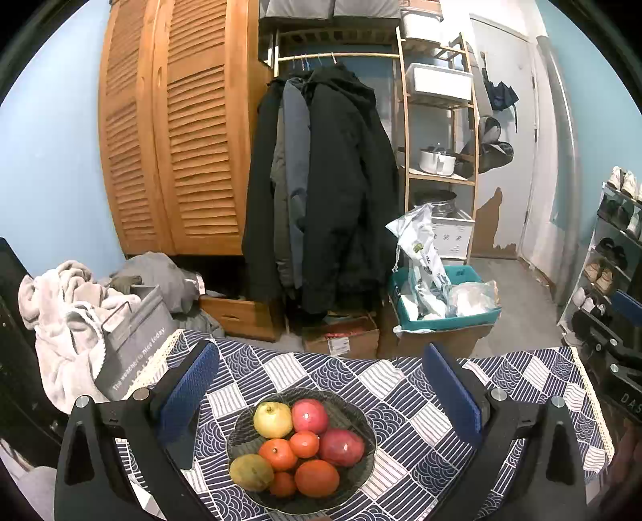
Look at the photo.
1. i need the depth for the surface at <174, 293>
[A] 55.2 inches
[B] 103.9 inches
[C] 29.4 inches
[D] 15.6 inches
[C] 29.4 inches
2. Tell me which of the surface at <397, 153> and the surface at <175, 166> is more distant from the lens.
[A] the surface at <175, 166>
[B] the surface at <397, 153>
[B] the surface at <397, 153>
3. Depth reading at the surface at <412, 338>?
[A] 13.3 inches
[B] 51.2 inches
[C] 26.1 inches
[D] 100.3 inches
[C] 26.1 inches
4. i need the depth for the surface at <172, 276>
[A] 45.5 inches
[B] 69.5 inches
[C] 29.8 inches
[C] 29.8 inches
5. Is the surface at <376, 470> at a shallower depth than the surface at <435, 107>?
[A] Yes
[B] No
[A] Yes
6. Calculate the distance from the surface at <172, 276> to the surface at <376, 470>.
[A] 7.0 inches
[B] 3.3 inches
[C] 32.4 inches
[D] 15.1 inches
[C] 32.4 inches
